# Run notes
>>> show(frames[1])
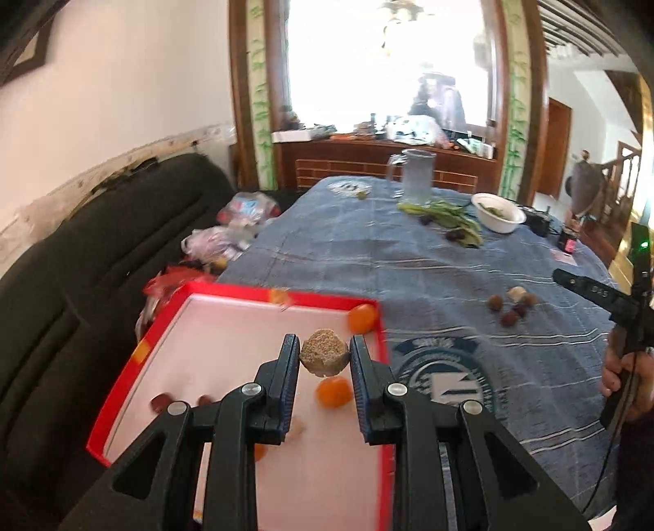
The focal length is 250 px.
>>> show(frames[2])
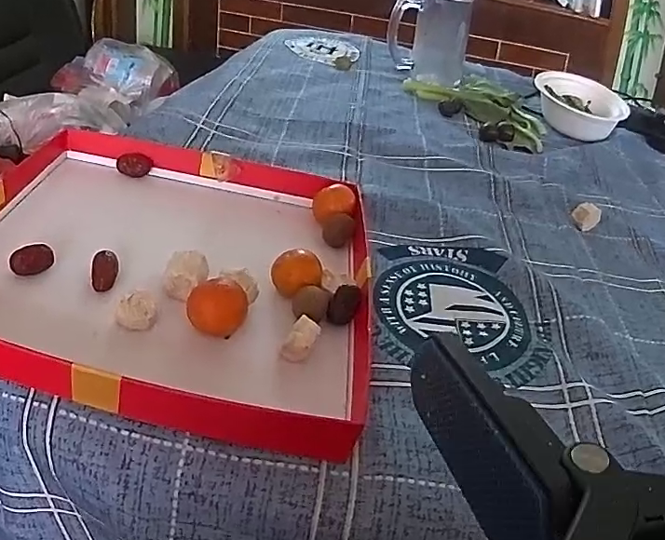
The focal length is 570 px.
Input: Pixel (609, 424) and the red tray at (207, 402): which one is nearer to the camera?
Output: the red tray at (207, 402)
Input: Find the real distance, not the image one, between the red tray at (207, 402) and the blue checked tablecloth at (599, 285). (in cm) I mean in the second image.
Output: 35.1 cm
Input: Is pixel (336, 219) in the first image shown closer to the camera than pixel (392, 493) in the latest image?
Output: no
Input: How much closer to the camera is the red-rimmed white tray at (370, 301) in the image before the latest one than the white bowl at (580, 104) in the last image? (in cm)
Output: 44.2 cm
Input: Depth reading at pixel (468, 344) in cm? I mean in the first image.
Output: 25.6 cm
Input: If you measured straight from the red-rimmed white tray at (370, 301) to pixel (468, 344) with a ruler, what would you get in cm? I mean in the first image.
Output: 13.3 cm
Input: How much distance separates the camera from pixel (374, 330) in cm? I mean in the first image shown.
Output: 28.2 cm
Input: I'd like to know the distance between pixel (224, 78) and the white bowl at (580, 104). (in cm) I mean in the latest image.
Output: 49.8 cm
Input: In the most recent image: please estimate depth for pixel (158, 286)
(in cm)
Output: 34.3 cm
